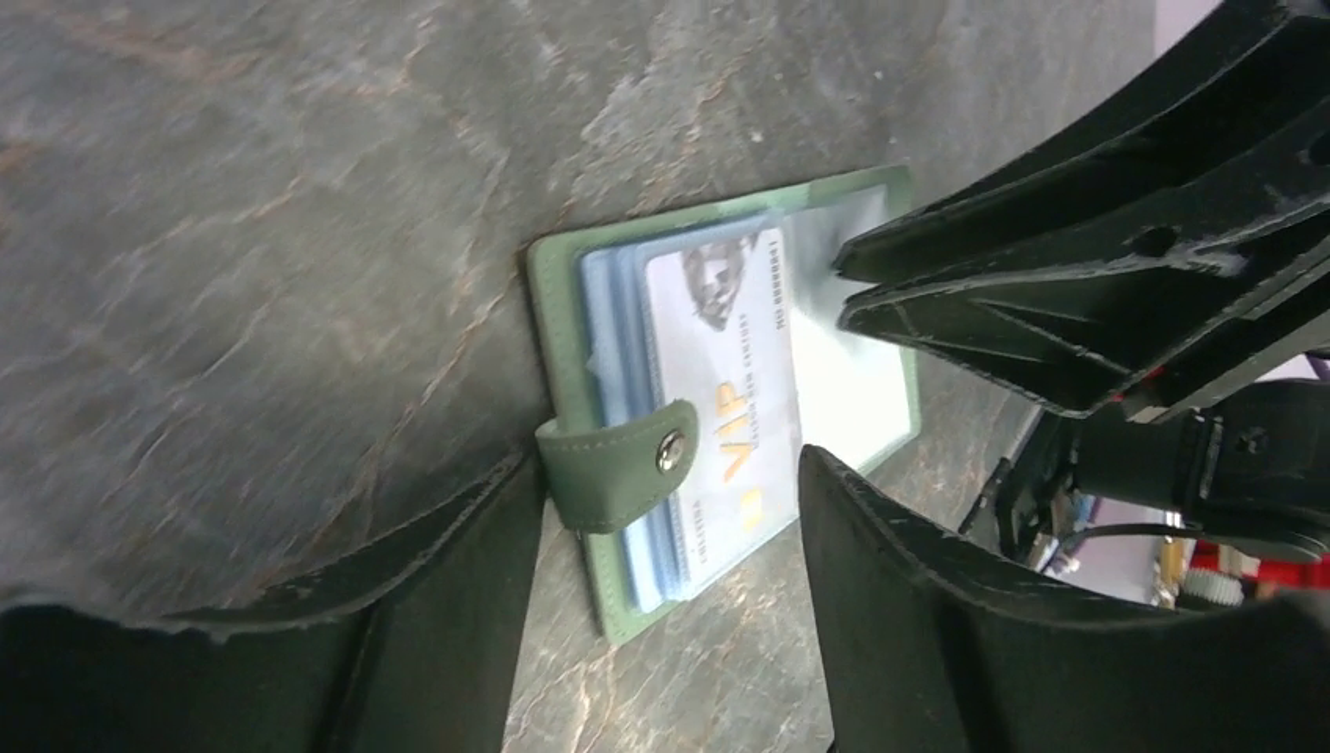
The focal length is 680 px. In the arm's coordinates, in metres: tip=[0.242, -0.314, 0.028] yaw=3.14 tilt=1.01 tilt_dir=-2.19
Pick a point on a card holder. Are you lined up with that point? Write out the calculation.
Card holder: pixel (607, 477)
Spot straight below the gripper: (667, 463)
Offset right in the image ≈ -0.018 m
Offset up in the image ≈ 0.000 m
Image right, in the arm's axes = (cos(yaw), sin(yaw)) = (cos(3.14), sin(3.14)) = (-1.000, 0.002)
Image up, in the arm's axes = (-sin(yaw), cos(yaw)) = (-0.002, -1.000)
Move = offset right × image right + offset up × image up = -0.018 × (-1.000, 0.002) + 0.000 × (-0.002, -1.000) = (0.018, 0.000) m
New position = tip + move = (0.242, -0.314) + (0.018, 0.000) = (0.260, -0.314) m
Length of the move = √(0.018² + 0.000²) = 0.018 m
Lined up (within 0.02 m)? 0.018 < 0.02, so yes
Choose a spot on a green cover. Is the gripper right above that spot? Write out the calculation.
Green cover: pixel (555, 251)
Spot straight below the gripper: (667, 463)
Offset right in the image ≈ -0.015 m
Offset up in the image ≈ 0.046 m
Image right, in the arm's axes = (cos(yaw), sin(yaw)) = (cos(3.14), sin(3.14)) = (-1.000, 0.002)
Image up, in the arm's axes = (-sin(yaw), cos(yaw)) = (-0.002, -1.000)
Move = offset right × image right + offset up × image up = -0.015 × (-1.000, 0.002) + 0.046 × (-0.002, -1.000) = (0.015, -0.046) m
New position = tip + move = (0.242, -0.314) + (0.015, -0.046) = (0.257, -0.360) m
Length of the move = √(0.015² + (-0.046)²) = 0.048 m
Lined up (within 0.02 m)? 0.048 ≥ 0.02, so no
